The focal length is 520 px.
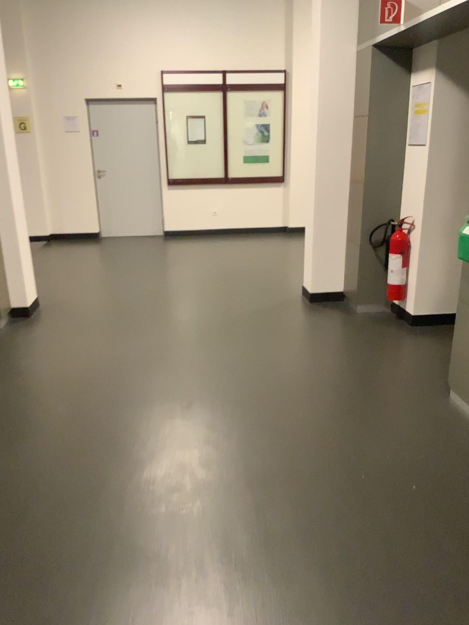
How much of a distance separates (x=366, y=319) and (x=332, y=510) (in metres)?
2.39

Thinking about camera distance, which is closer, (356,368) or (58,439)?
(58,439)

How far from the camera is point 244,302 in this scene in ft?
15.6

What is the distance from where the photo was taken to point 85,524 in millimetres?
2049

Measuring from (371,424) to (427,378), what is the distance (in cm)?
74

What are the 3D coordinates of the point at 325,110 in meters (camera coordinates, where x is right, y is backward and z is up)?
(0.75, -4.30, 1.61)

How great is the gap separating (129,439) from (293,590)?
1.19m

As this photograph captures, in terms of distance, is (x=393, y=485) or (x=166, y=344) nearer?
(x=393, y=485)

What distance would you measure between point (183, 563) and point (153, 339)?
2247 mm

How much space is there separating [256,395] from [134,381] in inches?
31.1

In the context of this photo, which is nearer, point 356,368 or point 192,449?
point 192,449

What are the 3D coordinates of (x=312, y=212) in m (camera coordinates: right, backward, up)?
(0.70, -4.59, 0.82)

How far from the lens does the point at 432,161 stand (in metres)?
3.75

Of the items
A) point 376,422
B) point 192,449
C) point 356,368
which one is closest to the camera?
point 192,449

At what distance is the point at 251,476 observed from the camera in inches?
92.3

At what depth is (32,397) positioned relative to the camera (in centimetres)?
310

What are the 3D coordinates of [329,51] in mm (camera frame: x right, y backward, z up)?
(772, -4191, 2040)

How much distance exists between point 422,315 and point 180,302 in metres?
2.09

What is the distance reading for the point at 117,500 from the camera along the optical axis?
219cm

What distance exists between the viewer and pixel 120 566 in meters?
1.85

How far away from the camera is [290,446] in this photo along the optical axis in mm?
2559

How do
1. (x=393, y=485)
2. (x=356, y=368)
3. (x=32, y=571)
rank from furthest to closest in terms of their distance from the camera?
1. (x=356, y=368)
2. (x=393, y=485)
3. (x=32, y=571)

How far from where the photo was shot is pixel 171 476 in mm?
2355
